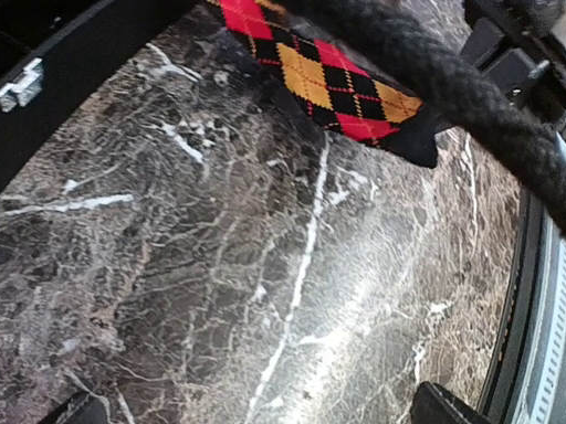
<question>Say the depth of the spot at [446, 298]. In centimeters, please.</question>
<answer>29.2 cm.</answer>
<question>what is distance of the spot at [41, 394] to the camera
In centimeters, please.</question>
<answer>It's about 16.5 cm away.</answer>
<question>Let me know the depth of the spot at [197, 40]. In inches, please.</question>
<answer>Around 11.5 in.</answer>
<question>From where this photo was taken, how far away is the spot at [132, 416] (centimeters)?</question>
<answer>It's about 18.1 cm away.</answer>
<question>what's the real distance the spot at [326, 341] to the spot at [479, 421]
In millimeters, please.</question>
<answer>About 177 mm apart.</answer>
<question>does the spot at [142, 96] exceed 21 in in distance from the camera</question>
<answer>no</answer>
